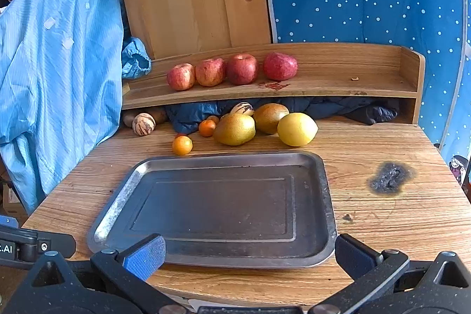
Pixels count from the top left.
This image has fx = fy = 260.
[request] What distance is the steel tray from the camera at, in centimeters? Just the number.
[reply] 32.1
[request] How far away from the viewer does the green-yellow fruit @ (296,127) sit, in centimeters? Just the number.
[reply] 40.1
[request] Give your best guess for how wide the green-yellow fruit @ (296,127) is. Give it in centimeters. Just the number.
[reply] 6.0
